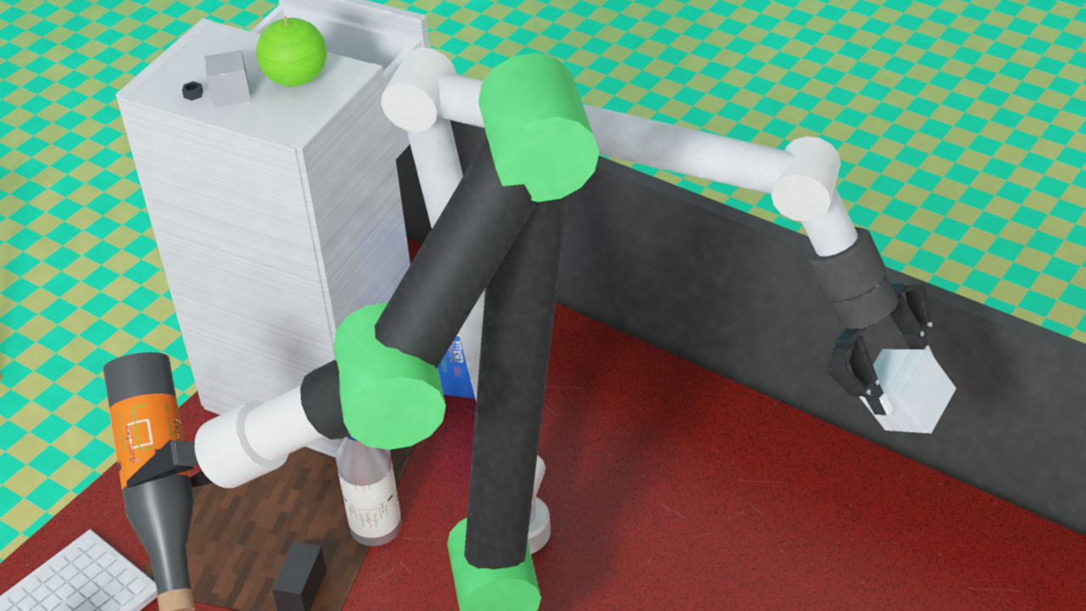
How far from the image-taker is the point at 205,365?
6.560 ft

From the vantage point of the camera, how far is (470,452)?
78.43 inches

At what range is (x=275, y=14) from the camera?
6.302 ft

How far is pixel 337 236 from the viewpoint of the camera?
1.776m

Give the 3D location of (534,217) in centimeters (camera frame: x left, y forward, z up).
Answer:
(0.7, 131.1, 6.9)

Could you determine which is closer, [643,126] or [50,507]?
[643,126]

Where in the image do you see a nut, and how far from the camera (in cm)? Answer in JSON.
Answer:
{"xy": [192, 91], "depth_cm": 172.7}

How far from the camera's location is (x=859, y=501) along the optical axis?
1.907 meters

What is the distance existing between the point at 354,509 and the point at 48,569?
1.159ft

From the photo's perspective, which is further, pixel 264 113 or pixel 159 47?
pixel 159 47

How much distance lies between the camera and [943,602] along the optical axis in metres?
1.797

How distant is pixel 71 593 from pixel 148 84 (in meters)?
0.571

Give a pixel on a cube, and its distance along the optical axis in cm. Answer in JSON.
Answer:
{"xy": [227, 78], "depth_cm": 170.1}

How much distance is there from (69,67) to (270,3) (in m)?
0.523

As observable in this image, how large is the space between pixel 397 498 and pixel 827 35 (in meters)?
2.414

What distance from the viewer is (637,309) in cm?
211.2

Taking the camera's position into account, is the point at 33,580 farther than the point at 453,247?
Yes

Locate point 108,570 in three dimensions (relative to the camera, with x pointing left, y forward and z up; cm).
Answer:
(48.9, 186.4, -29.8)

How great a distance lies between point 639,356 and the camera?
209.7 cm
